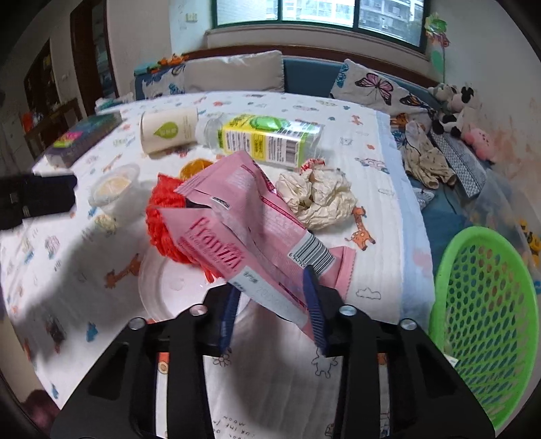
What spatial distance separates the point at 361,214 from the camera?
0.188 meters

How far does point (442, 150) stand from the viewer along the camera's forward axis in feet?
2.494

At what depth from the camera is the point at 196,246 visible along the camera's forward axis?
0.079 m

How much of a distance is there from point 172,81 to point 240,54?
0.539m

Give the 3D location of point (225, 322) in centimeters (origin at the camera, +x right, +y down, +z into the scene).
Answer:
(-1.8, 4.1, 7.3)

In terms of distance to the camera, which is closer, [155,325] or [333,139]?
[155,325]

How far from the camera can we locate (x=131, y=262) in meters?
0.150

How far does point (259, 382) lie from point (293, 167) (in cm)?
20.3

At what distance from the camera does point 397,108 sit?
2.684ft

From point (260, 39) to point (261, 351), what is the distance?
2.031 metres

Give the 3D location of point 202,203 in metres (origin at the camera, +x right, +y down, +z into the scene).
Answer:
(-0.031, -0.007, 0.088)

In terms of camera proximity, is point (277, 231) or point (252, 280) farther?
point (277, 231)

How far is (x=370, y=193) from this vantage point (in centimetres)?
20.8

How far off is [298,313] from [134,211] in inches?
7.65

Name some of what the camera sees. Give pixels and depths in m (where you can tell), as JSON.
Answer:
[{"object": "green mesh basket", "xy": [487, 314]}, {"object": "pink snack wrapper", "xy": [257, 229], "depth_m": 0.112}, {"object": "white disc", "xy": [176, 287], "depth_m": 0.139}]

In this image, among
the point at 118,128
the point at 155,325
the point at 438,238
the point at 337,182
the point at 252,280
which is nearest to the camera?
the point at 155,325

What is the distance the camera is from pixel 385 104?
2.730 feet

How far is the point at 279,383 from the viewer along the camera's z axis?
97 millimetres
